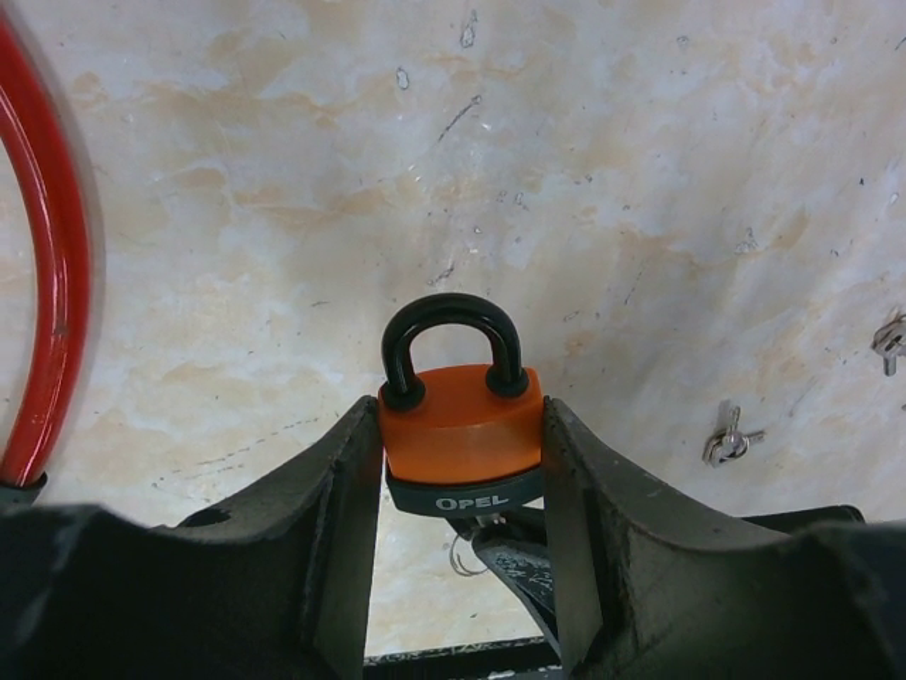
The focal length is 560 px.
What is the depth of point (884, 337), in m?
0.30
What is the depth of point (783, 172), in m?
0.23
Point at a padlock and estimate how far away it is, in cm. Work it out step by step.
Pixel: (460, 425)
Opposite edges: (380, 405), (542, 405)
Size in pixels = 542 − 380 = 162 px
Physical size ≈ 4.3 cm
Distance = focal length × physical size ÷ size in pixels = 560 × 4.3 ÷ 162 = 14.9 cm
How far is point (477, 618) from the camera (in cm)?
32.2
